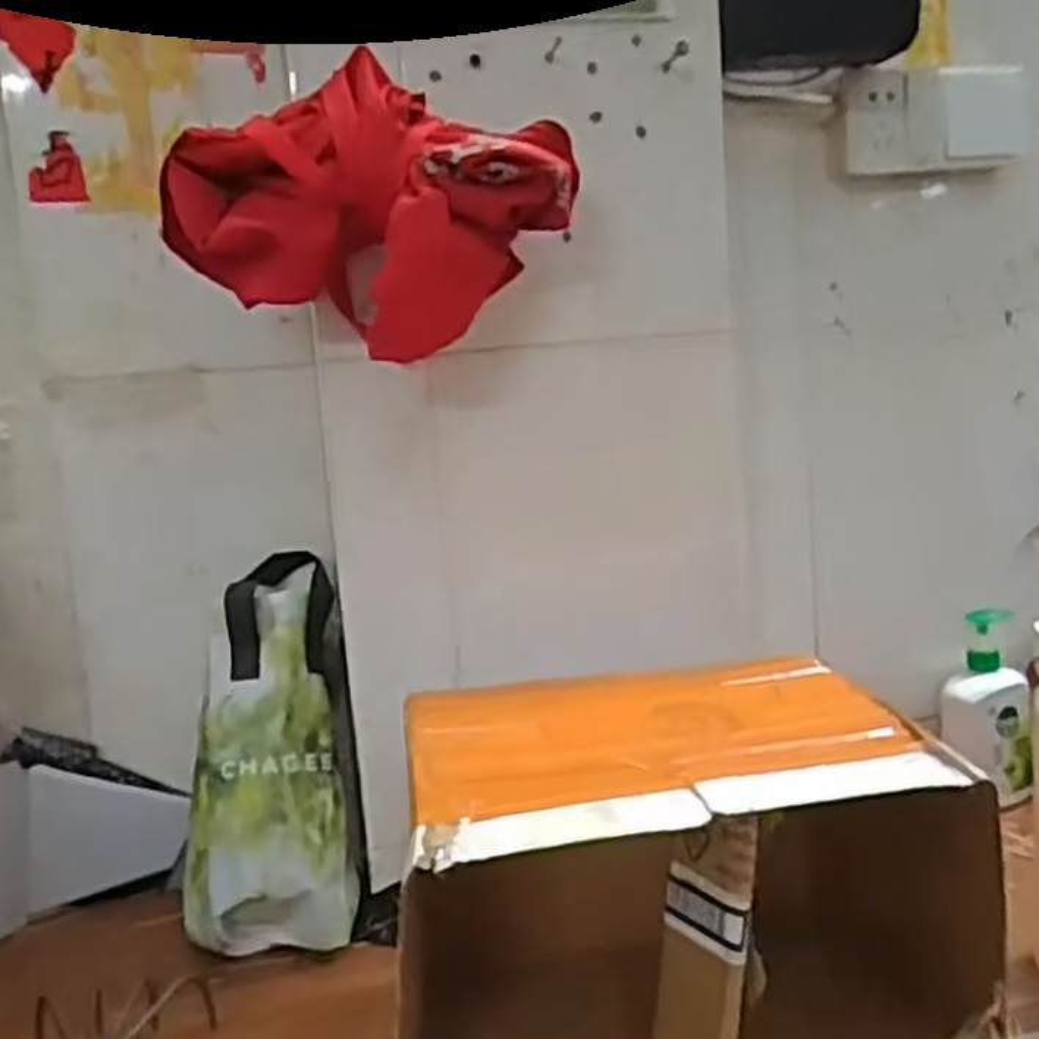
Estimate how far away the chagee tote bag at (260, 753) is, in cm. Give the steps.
Edge pixels: (273, 554), (273, 949)
Real size ≈ 32.8 cm
Apparent size = 949 − 554 = 395 px
Focal length ≈ 1080 px
Depth = focal length × real size ÷ apparent size = 1080 × 32.8 ÷ 395 = 89.7 cm
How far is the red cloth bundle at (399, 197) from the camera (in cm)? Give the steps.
Edge pixels: (183, 131), (524, 266)
Real size ≈ 25.2 cm
Apparent size = √((524 − 183)² + (266 − 131)²) = 367 px
Depth = focal length × real size ÷ apparent size = 1080 × 25.2 ÷ 367 = 74.2 cm
